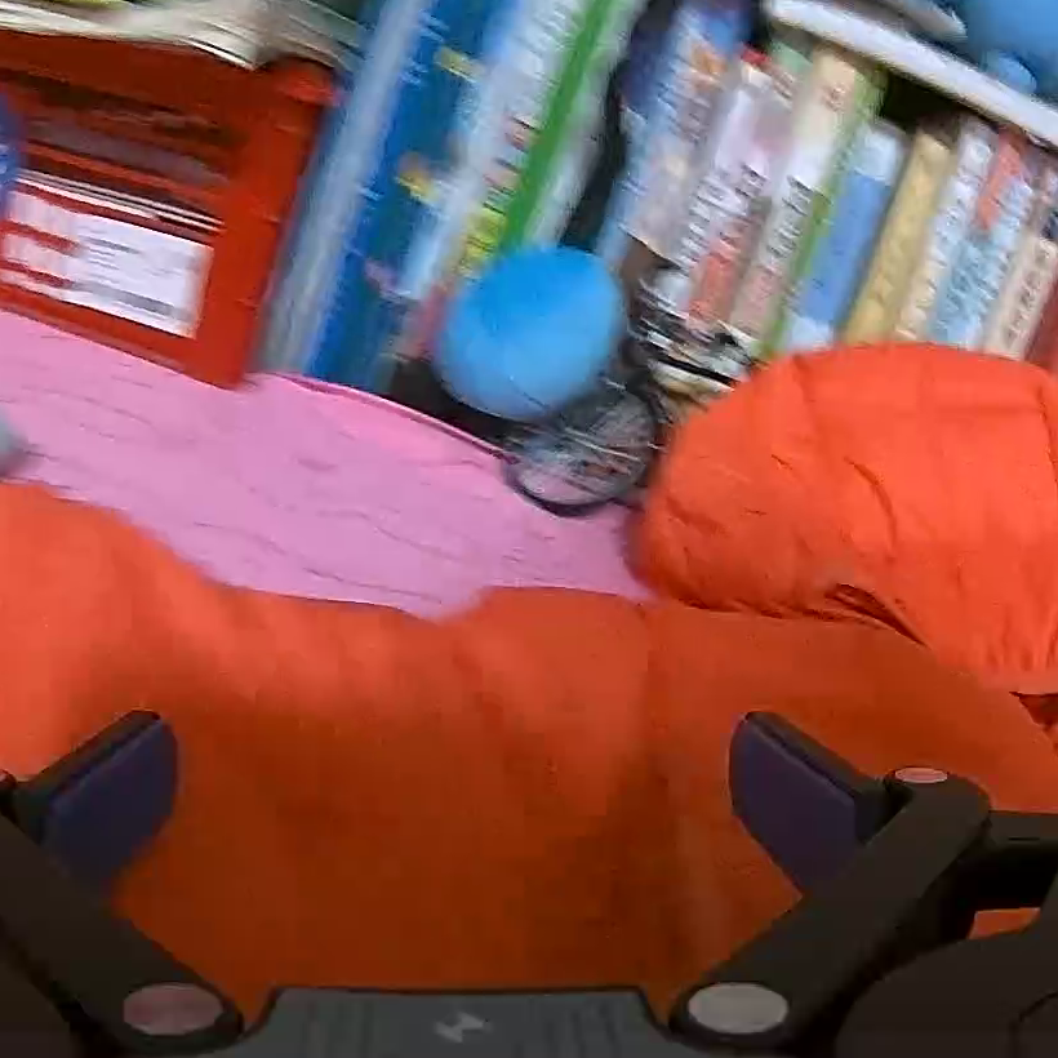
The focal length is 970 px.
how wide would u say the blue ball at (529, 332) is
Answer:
0.079 m
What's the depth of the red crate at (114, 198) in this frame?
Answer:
0.382 m
